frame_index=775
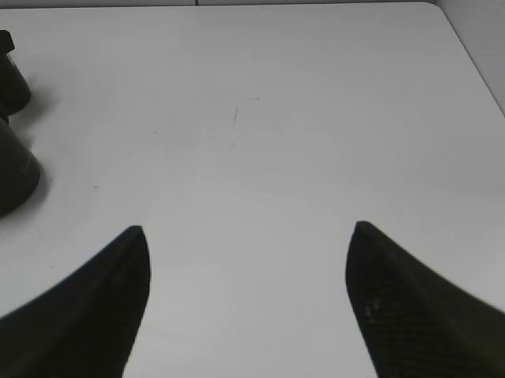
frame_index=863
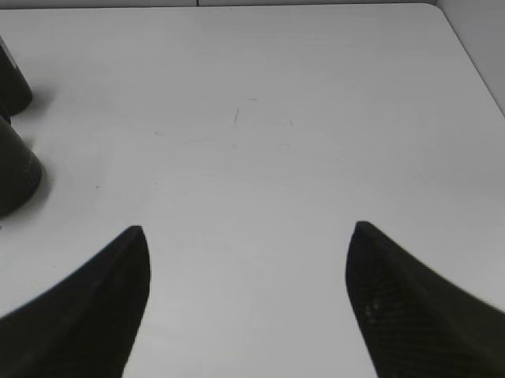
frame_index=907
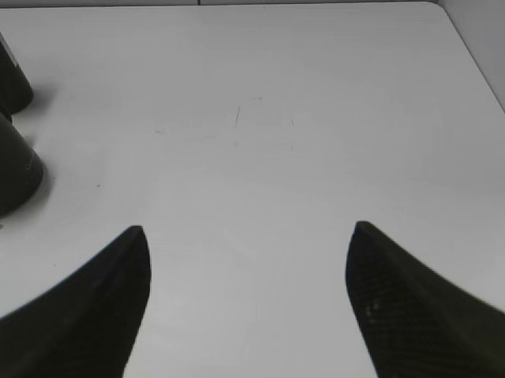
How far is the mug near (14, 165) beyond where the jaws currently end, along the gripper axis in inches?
9.3
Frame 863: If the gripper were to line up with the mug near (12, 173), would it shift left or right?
left
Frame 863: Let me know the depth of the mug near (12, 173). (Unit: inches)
14.2
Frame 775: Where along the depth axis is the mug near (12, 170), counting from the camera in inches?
14.2
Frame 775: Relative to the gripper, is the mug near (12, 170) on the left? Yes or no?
Yes
